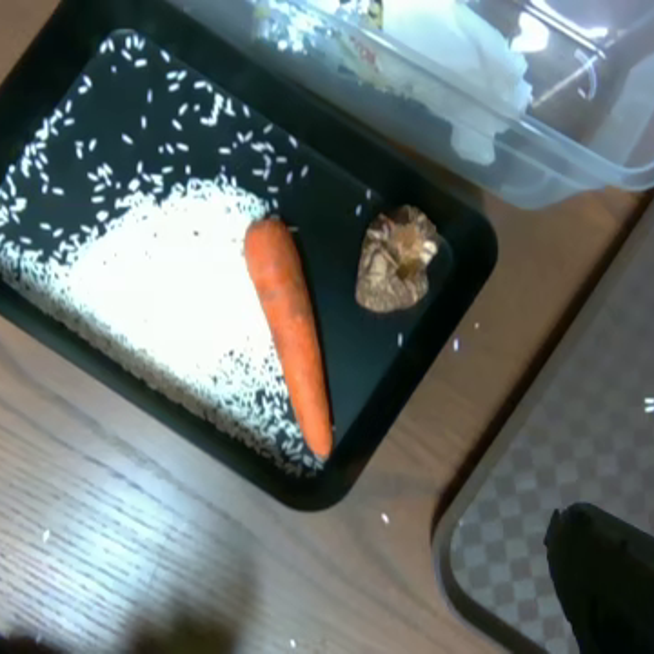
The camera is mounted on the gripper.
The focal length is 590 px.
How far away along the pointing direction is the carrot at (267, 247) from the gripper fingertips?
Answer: Approx. 241 mm.
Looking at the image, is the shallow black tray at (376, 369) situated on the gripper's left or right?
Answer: I'm going with right.
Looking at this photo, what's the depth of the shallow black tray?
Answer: Roughly 346 mm.
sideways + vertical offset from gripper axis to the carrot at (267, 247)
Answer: To line the gripper up with the carrot at (267, 247) in its own frame, it should move 4 mm to the left and 31 mm down.
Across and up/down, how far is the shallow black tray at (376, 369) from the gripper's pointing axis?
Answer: The gripper should go 60 mm to the right and 102 mm down.
